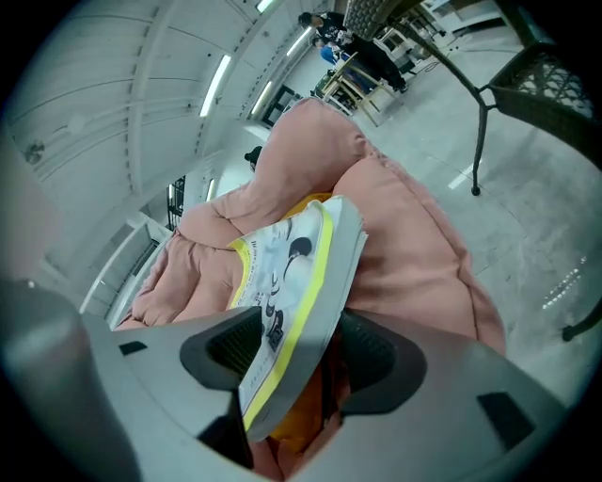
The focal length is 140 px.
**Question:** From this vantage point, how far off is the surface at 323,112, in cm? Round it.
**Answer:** 19cm

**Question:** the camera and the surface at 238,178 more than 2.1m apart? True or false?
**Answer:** true

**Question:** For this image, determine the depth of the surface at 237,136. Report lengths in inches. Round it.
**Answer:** 146in

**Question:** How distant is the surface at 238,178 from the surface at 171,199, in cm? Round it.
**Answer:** 275cm

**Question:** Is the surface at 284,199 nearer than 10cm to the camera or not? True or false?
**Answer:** false

